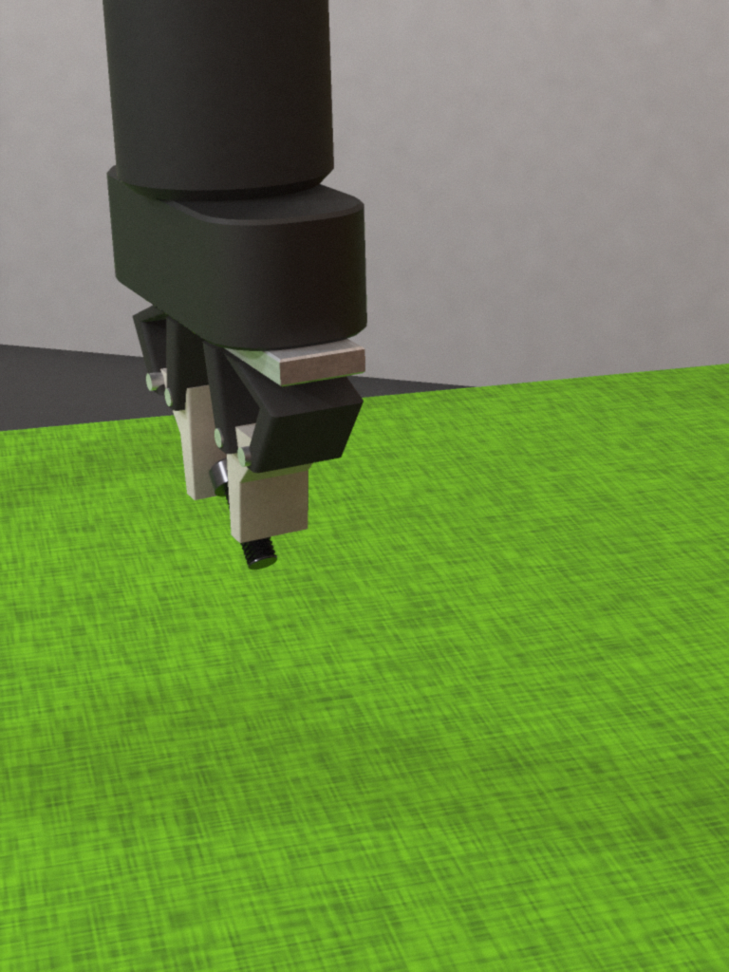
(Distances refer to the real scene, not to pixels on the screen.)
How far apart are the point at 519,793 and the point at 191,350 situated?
25.3cm

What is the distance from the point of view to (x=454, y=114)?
11.957ft

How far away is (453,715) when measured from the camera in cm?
61.8

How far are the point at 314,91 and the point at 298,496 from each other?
9.5 centimetres

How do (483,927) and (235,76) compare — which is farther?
(483,927)

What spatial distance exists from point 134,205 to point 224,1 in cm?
6.1

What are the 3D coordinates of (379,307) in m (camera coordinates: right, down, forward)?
(0.037, -0.444, 3.871)

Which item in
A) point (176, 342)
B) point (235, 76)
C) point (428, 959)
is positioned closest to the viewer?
point (235, 76)

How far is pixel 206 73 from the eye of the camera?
330mm

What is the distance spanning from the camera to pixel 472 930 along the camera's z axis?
494 millimetres

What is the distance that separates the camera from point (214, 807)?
559 millimetres

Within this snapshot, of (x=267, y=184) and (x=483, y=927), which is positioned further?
(x=483, y=927)

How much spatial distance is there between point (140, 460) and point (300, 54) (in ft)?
1.83

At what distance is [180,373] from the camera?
0.39 meters

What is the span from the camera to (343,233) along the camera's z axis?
1.082 ft

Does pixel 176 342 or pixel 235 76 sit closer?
pixel 235 76

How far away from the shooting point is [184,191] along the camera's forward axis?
340mm

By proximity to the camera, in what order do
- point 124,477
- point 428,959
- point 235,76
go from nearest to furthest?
point 235,76
point 428,959
point 124,477

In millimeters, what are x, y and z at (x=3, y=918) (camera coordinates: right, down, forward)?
(-116, 139, 500)

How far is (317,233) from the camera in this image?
0.33 meters

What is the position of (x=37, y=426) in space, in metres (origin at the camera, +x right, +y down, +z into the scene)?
(-0.757, -0.137, 3.606)

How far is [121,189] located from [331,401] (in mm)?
82

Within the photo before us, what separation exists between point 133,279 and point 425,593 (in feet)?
1.20
